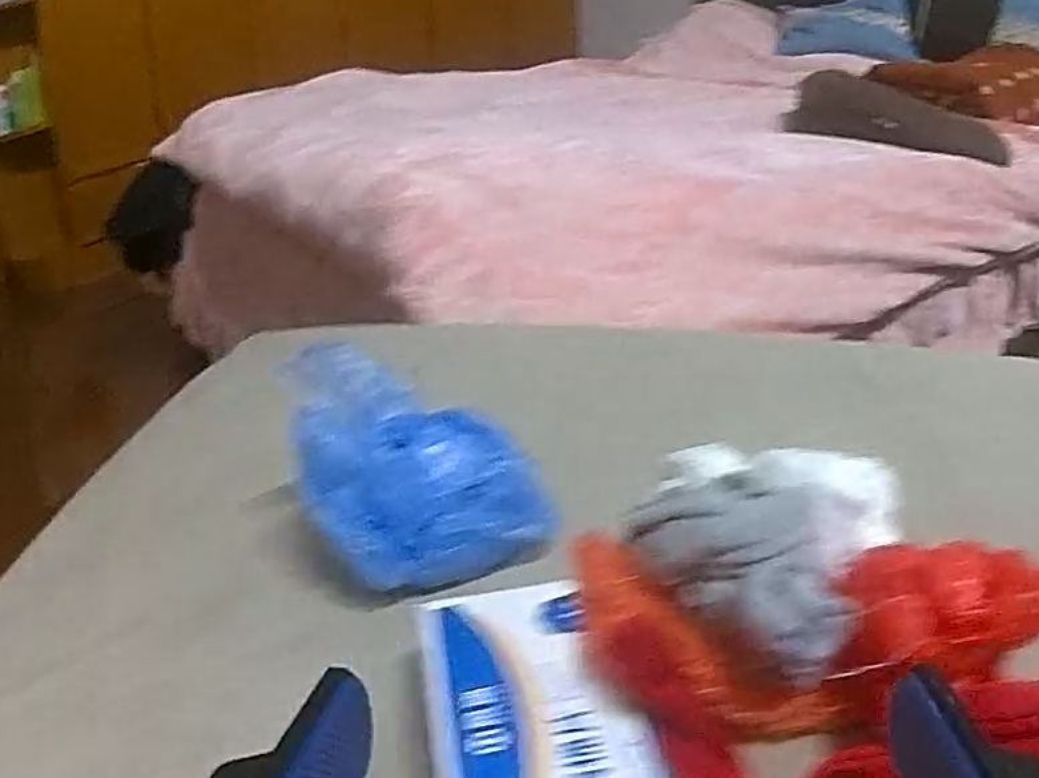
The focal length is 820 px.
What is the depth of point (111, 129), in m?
2.274
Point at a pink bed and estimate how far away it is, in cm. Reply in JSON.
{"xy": [697, 190], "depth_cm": 74.5}
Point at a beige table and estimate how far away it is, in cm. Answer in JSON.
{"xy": [125, 616], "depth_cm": 27.9}
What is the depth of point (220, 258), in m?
1.229
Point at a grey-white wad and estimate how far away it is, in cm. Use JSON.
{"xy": [764, 536], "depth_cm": 23.5}
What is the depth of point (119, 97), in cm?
224.2
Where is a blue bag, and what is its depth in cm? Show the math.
Position in the image: (405, 483)
Edge pixels: (296, 495), (500, 427)
Span in pixels = √((500 − 296)² + (495 − 427)²) = 215 px
Real span ≈ 8.0 cm
Distance from the camera = focal length × real span ÷ span in pixels = 820 × 8.0 ÷ 215 = 30.5 cm
